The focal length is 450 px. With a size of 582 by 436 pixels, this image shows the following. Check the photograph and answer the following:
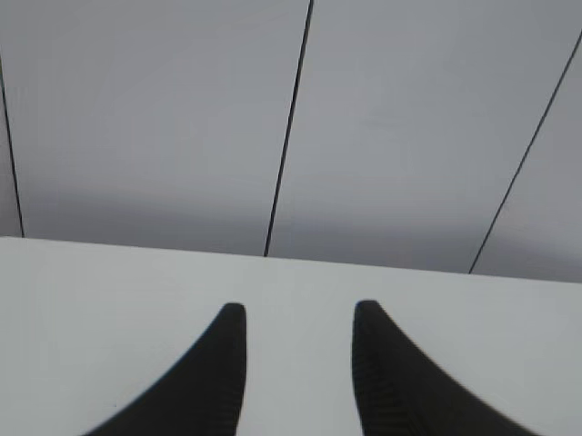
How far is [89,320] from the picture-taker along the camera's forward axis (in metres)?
0.51

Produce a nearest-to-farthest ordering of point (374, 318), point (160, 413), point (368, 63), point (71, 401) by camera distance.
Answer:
point (160, 413)
point (374, 318)
point (71, 401)
point (368, 63)

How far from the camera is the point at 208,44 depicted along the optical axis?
0.56 metres

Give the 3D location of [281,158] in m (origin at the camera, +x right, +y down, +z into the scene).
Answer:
(-0.014, -0.066, 0.659)

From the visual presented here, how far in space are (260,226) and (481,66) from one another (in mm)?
397

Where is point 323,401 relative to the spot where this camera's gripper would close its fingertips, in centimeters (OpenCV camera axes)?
(3.0, 16.8, 33.9)

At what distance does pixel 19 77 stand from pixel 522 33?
646 millimetres

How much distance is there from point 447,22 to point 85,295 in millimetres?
561

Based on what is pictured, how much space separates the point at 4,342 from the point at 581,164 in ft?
2.64

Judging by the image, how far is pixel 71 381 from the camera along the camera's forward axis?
1.452ft

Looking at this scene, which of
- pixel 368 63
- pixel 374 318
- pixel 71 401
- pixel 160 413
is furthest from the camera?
pixel 368 63

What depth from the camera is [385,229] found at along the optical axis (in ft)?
2.46

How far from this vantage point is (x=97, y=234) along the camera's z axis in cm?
72.4

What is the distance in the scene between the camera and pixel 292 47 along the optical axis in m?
0.57

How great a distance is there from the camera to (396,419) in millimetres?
80

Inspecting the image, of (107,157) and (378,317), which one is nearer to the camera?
(378,317)

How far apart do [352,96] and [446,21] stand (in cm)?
14.6

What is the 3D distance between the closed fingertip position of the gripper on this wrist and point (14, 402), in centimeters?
41.8

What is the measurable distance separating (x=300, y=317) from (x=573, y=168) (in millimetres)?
488

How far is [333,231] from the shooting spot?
0.75 meters

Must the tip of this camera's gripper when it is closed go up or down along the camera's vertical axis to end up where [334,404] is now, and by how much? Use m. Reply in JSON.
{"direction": "down", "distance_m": 0.170}

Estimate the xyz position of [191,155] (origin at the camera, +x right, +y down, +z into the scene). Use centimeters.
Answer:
(-14.5, -6.9, 65.2)

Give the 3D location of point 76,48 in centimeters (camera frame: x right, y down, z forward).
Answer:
(-26.5, -19.2, 55.9)

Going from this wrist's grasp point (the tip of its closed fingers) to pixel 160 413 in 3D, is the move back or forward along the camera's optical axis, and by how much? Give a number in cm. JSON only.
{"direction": "back", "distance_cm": 4.8}

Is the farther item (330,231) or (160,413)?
(330,231)

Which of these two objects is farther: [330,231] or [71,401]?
[330,231]

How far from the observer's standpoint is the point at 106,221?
711 millimetres
